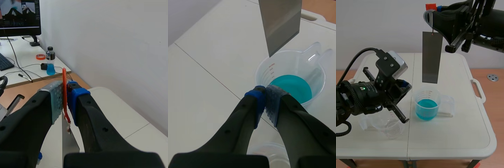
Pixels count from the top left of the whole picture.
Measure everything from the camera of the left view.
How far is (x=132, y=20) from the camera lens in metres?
0.627

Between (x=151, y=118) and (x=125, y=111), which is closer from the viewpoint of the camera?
(x=125, y=111)

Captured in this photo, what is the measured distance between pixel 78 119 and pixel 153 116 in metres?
0.670

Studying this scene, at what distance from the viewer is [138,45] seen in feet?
2.083

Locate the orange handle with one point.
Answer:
(64, 75)

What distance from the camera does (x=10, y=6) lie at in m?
1.086

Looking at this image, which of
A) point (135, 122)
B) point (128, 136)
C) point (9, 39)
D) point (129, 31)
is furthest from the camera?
point (9, 39)

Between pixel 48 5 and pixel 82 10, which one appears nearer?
pixel 82 10

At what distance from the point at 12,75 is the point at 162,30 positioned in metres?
0.974

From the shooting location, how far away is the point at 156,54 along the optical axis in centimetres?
58.1

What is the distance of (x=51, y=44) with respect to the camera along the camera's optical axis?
55.50 inches

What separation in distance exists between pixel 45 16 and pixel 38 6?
0.177 metres

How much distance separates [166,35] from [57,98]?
1.885 feet

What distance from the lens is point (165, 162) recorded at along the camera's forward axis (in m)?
0.423

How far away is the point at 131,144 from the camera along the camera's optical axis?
45.6cm

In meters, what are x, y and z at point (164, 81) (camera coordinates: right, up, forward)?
(0.337, 0.013, 0.583)

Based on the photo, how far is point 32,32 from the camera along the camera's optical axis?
4.199ft

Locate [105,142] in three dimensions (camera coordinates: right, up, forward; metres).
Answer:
(0.009, -0.025, 0.058)
